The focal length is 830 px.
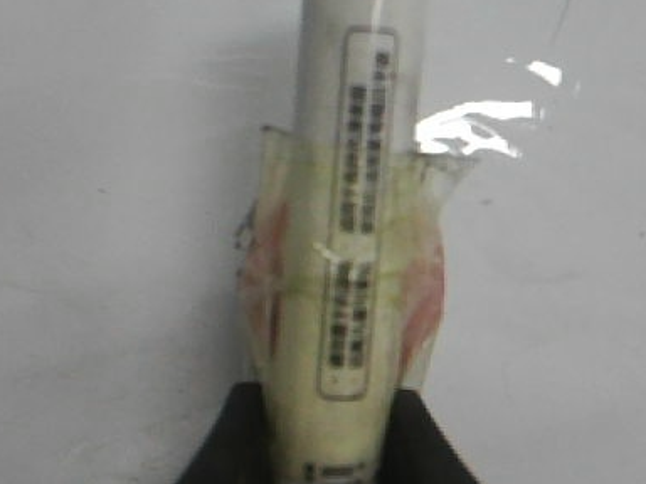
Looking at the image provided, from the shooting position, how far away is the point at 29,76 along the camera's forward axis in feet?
0.433

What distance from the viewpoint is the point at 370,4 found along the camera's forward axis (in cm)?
8.8

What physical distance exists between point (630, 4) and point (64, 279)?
10.7 cm

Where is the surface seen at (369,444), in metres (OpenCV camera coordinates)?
(0.005, 0.024, 0.099)

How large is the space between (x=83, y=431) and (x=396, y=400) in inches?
2.47

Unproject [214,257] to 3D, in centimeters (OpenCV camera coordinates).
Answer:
(-1.8, 0.3, 14.1)

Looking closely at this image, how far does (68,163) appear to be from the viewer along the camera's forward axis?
0.135 m

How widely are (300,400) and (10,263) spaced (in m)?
0.064

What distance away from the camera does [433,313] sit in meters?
0.121

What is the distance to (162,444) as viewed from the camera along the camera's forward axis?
0.477 ft

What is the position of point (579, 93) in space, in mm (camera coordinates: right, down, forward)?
(45, -26, 144)

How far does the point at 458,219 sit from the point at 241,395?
5.4cm

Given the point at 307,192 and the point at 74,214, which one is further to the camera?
the point at 74,214

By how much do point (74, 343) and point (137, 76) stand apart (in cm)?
4.6

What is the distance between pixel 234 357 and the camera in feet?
0.475

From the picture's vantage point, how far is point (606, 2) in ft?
0.467

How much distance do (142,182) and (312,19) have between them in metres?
0.056

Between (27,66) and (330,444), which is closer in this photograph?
(330,444)

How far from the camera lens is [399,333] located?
4.00 inches

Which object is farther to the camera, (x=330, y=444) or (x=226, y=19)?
(x=226, y=19)

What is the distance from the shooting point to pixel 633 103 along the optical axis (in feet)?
0.480
